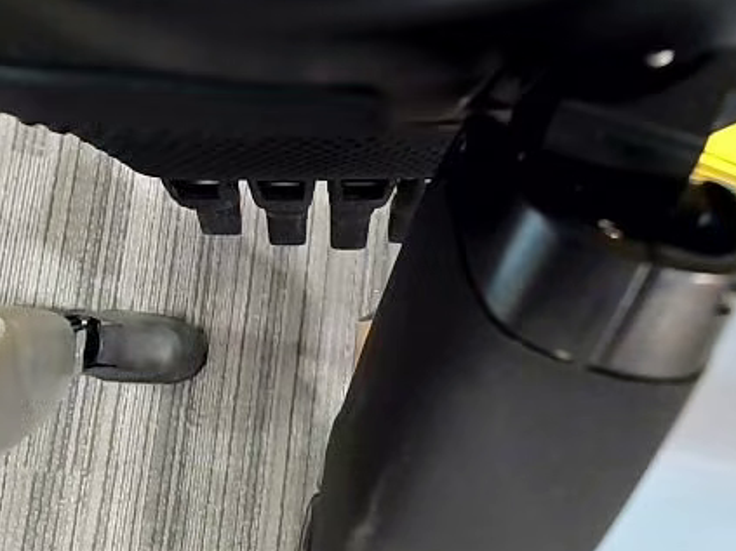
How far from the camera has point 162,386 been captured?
519 millimetres

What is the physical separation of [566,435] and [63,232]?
1.779 feet

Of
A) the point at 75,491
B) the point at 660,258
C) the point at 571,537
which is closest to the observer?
the point at 660,258

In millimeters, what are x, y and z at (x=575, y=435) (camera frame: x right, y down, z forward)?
(26, 20, 68)

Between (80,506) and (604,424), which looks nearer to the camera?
(604,424)

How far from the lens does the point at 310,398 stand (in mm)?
574

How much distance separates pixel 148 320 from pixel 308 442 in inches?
8.40

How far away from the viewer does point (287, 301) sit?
574mm

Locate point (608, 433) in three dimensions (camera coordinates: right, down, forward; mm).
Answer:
(29, 20, 69)

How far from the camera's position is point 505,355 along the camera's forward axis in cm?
6.3

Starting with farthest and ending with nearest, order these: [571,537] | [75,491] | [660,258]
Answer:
[75,491] → [571,537] → [660,258]

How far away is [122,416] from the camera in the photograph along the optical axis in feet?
1.653

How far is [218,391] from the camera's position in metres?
0.537

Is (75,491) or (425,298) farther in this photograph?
(75,491)

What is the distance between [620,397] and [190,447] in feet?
1.736

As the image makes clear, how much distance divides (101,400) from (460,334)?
525 mm

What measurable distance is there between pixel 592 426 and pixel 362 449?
0.101 feet

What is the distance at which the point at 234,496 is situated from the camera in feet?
1.758

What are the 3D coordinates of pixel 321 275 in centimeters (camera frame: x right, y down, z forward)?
(-5.4, 0.1, 59.1)

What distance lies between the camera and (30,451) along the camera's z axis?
1.560ft

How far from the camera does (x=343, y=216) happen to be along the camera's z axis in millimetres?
147

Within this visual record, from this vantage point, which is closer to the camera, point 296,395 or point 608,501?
point 608,501

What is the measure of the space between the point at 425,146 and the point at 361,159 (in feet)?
0.037
